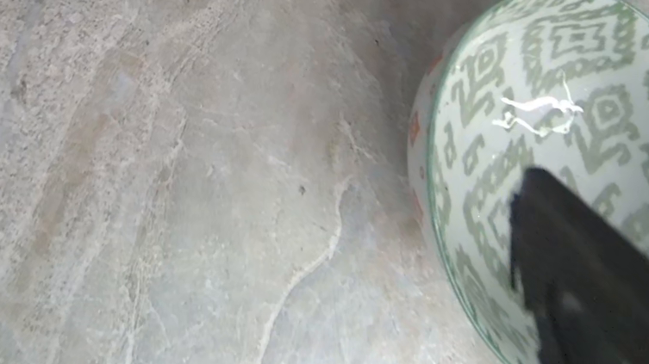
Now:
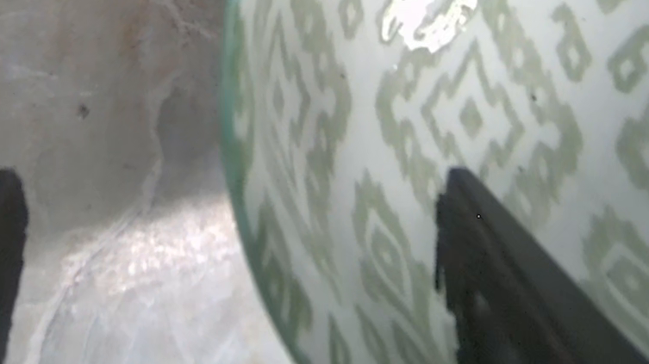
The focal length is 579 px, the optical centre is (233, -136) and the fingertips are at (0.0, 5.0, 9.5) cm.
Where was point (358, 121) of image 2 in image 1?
[455, 216]
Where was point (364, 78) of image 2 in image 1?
[456, 192]
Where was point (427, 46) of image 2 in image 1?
[489, 179]
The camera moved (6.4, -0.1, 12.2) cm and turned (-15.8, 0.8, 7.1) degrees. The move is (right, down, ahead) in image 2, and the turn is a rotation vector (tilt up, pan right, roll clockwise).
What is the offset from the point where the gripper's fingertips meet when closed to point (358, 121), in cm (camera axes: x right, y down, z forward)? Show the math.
Same point in image 1: (455, 216)
Lens distortion: small, but non-square pixels can throw off triangulation
Depth: about 11.9 cm
Right of the camera: about 2.6 cm
Down from the camera: about 5.0 cm
From the fingertips = (right, down, depth) - fingertips = (2.6, 5.0, 11.9) - (0.0, 5.0, 9.5) = (2.6, 0.0, 2.4) cm
Between the fingers? no
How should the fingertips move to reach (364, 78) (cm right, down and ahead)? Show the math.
Same point in image 1: (456, 192)
Lens distortion: small, but non-square pixels can throw off triangulation
Depth: about 12.3 cm
Right of the camera: about 2.8 cm
Down from the camera: about 4.3 cm
From the fingertips = (right, down, depth) - fingertips = (2.8, 4.3, 12.3) - (0.0, 5.0, 9.5) = (2.8, -0.7, 2.8) cm
Between the fingers? no
